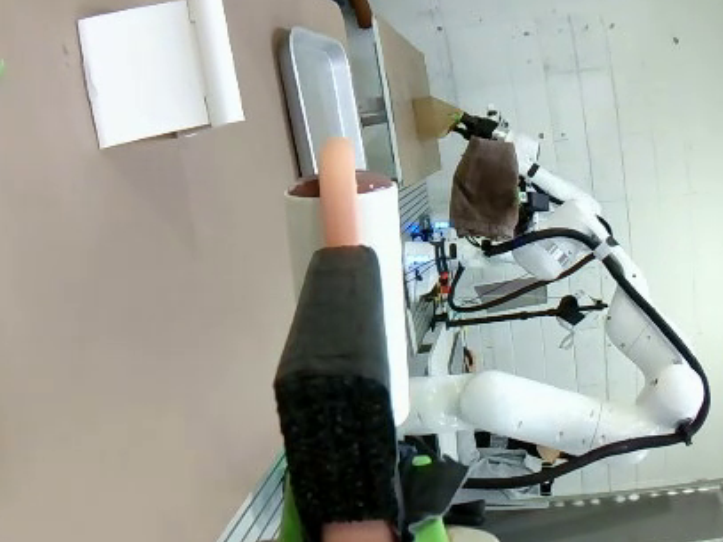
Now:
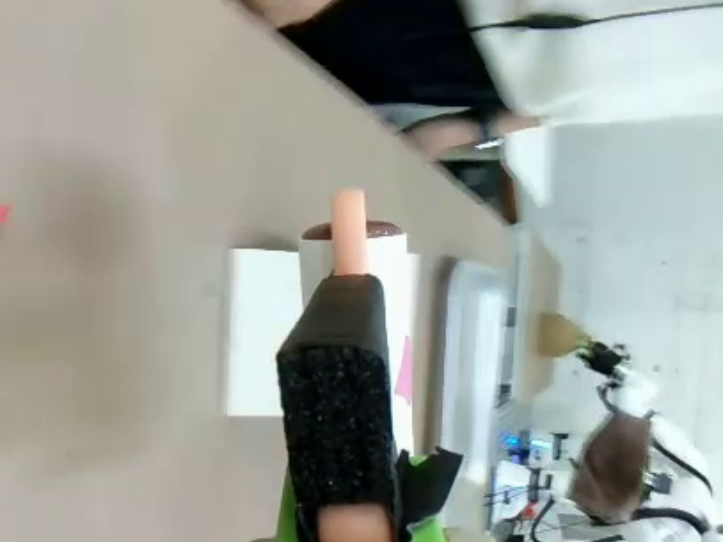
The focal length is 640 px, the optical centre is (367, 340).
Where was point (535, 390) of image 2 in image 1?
[423, 172]
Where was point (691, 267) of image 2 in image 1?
[556, 35]
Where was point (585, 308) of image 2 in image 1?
[456, 89]
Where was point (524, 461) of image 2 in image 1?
[428, 238]
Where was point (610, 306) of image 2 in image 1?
[479, 82]
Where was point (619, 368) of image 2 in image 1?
[496, 133]
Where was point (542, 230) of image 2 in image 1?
[401, 27]
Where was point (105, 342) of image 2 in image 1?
out of view
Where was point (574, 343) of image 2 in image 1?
[451, 122]
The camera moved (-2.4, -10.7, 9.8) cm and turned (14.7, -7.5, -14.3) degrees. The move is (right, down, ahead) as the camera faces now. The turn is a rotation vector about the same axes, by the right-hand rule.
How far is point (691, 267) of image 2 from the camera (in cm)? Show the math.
In image 1: (556, 35)
Lens distortion: too large to triangulate
Depth ≈ 347.8 cm
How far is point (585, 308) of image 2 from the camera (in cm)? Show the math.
In image 1: (456, 89)
Lens distortion: too large to triangulate
Depth ≈ 373.0 cm
